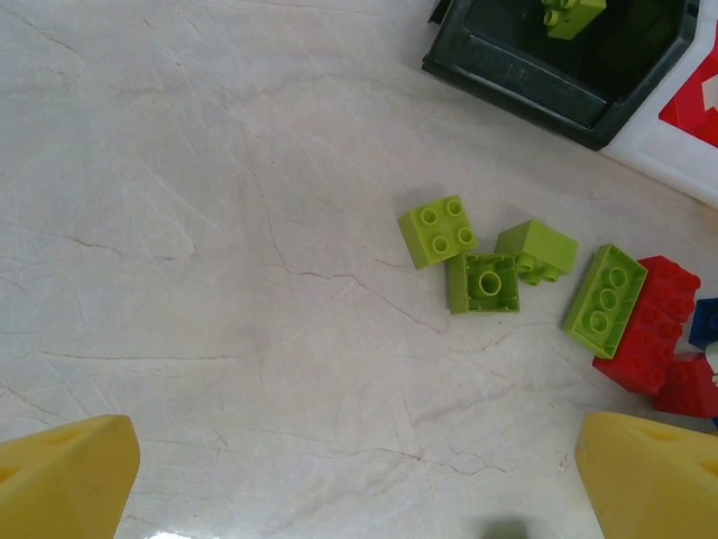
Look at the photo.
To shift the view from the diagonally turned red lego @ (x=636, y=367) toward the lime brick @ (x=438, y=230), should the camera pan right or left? left
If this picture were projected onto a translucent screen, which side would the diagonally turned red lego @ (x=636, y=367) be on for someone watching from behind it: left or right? left
